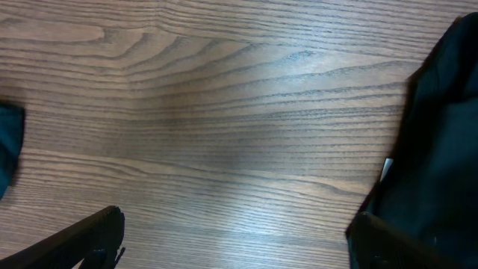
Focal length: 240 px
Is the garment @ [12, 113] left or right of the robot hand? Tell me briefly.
My answer: left.
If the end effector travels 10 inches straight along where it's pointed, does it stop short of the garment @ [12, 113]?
No
